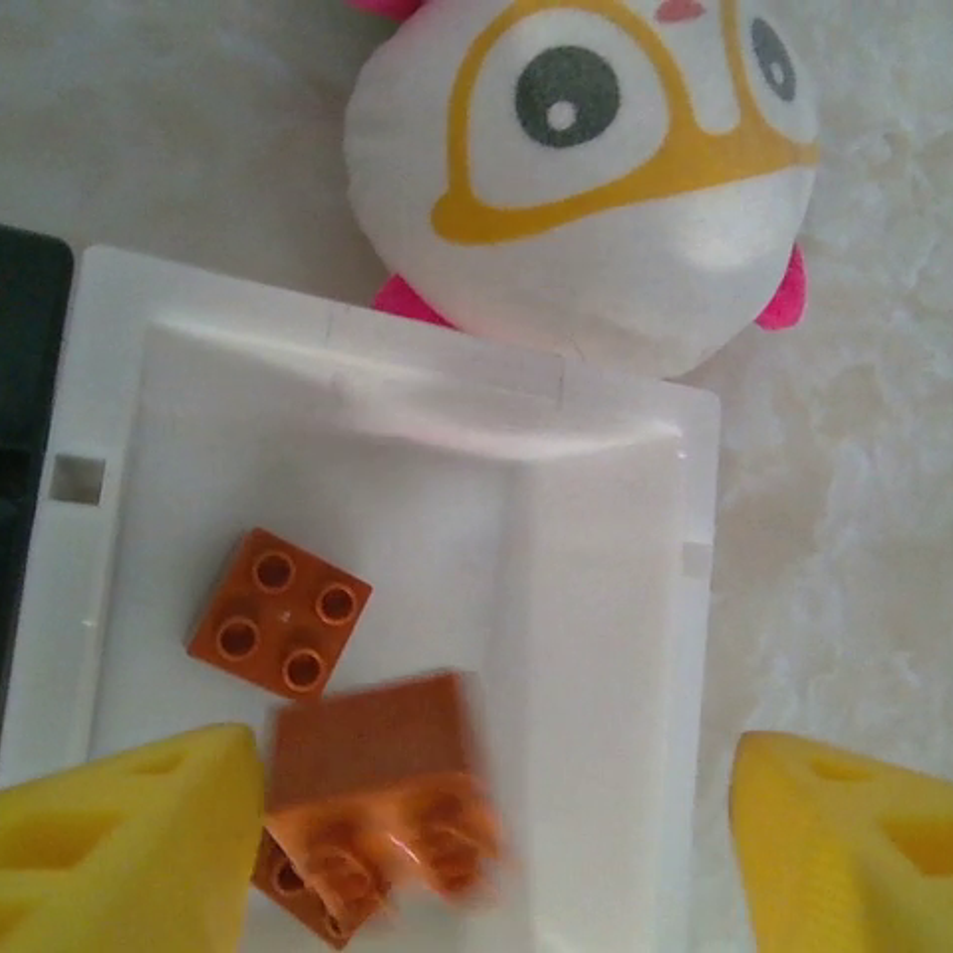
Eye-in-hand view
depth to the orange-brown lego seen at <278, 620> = 176 mm.
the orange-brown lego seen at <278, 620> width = 31 mm.
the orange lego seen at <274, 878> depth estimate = 169 mm.
